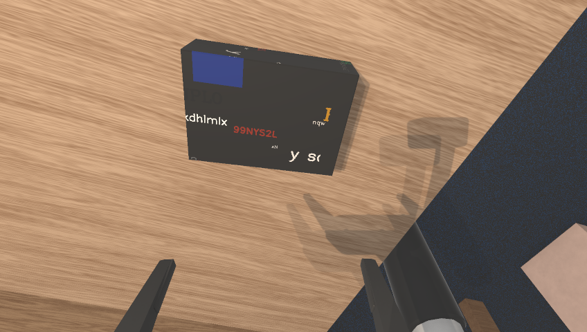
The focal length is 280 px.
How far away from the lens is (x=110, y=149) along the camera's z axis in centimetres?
27.2

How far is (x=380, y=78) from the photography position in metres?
0.236

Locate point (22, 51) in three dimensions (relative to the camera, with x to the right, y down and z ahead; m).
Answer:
(-0.212, -0.090, 0.222)

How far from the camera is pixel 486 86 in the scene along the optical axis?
0.788 ft

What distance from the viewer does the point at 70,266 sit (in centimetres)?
37.2

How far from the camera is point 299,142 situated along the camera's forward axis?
0.742ft

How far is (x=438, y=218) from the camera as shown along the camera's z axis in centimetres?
150.4

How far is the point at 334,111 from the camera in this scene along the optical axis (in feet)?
0.693

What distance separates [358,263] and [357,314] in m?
1.940

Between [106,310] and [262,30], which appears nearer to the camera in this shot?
[262,30]

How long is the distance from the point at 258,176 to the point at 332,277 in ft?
0.634

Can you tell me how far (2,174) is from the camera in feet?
0.947

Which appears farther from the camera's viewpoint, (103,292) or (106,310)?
(106,310)

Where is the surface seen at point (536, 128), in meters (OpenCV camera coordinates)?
(1.034, -0.158, 1.209)

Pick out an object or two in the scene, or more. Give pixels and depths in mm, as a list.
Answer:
- box (265,106): 209 mm

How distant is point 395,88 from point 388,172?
0.290ft

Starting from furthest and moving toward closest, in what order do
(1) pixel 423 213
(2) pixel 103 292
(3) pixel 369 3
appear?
(1) pixel 423 213 > (2) pixel 103 292 > (3) pixel 369 3

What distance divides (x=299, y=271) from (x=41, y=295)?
37.4 cm
